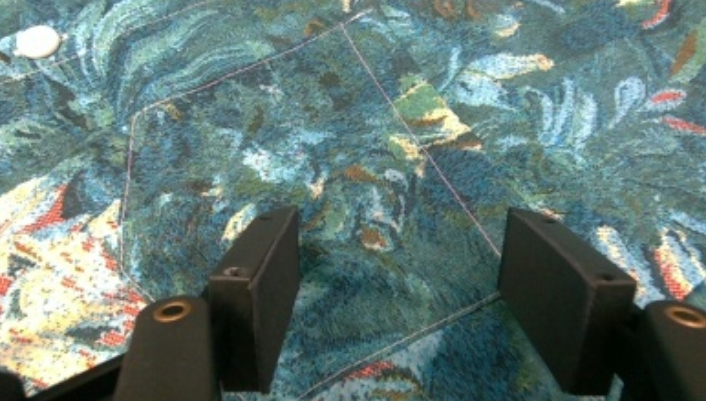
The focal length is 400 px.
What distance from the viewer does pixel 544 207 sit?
0.110m

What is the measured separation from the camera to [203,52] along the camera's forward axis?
14.3 cm

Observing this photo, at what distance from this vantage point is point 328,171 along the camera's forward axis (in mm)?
122

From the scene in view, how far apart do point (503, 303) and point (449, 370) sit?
0.079ft

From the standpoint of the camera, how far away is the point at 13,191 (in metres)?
0.122

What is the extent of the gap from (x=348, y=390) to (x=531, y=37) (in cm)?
13.3

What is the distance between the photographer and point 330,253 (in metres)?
0.106

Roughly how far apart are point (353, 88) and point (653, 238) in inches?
3.99

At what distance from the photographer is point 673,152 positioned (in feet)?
0.400

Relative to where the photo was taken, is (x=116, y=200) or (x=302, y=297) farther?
(x=116, y=200)

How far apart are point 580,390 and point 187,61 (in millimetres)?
148

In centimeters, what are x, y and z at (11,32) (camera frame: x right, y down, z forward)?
(-12.4, -6.1, 14.7)

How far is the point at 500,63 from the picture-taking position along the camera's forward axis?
0.139 metres

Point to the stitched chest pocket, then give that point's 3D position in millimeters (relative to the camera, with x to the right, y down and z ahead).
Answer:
(341, 143), at (-4, -18, 126)

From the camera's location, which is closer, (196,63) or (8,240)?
(8,240)

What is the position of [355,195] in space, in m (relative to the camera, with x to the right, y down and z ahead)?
(0.001, -0.002, 0.119)

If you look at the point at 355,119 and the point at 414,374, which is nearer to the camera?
the point at 414,374

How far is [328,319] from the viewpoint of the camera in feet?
0.324
